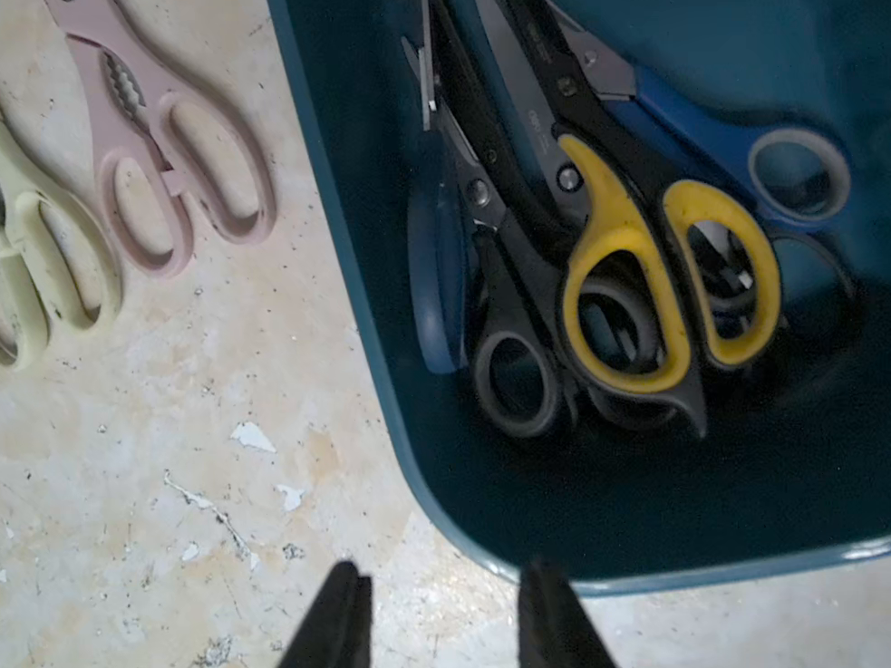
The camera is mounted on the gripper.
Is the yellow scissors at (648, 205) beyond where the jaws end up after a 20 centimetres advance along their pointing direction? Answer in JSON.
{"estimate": false}
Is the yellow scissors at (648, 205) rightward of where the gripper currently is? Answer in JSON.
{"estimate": true}
